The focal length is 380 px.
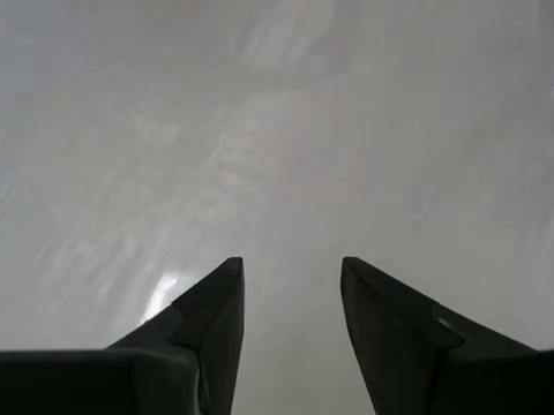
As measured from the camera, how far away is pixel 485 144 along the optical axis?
308mm

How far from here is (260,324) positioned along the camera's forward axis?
22.7cm

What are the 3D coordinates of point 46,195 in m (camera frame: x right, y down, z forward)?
(-0.156, -0.008, 0.243)

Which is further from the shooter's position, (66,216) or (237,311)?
(66,216)

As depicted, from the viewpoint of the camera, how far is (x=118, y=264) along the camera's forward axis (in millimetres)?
231

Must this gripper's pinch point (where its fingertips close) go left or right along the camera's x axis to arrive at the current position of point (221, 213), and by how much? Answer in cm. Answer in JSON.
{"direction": "left", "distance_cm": 4.3}

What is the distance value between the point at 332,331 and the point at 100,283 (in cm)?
14.7

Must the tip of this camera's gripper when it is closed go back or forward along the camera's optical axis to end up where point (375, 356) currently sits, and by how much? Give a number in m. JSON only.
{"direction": "back", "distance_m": 0.026}

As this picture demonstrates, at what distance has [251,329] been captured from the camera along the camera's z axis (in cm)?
22.5

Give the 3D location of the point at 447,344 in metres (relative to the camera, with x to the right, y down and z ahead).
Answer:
(0.027, 0.022, 0.060)

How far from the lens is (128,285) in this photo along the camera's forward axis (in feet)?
0.744

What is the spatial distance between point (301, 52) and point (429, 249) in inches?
7.63

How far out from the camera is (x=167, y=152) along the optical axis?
0.881ft

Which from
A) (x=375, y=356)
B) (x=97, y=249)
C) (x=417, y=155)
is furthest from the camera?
(x=417, y=155)

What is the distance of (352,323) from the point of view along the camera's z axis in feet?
0.317

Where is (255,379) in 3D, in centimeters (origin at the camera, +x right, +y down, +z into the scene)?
(-1.3, 10.0, 21.4)

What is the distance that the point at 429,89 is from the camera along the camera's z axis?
324 mm

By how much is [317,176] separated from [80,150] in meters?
0.173

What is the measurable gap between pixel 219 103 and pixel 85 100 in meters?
0.102

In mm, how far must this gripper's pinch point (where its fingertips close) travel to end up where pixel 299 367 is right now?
134

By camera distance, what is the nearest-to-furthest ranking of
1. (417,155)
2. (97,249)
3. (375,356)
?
(375,356)
(97,249)
(417,155)

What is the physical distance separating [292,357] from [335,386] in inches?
1.16

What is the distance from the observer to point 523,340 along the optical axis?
24.6 cm

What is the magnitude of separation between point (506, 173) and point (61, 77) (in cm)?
35.6

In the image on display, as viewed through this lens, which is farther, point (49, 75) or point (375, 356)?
point (49, 75)

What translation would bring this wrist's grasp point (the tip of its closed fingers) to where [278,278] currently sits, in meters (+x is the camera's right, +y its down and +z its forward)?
(-0.004, 0.026, 0.131)

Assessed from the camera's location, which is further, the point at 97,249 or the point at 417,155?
the point at 417,155
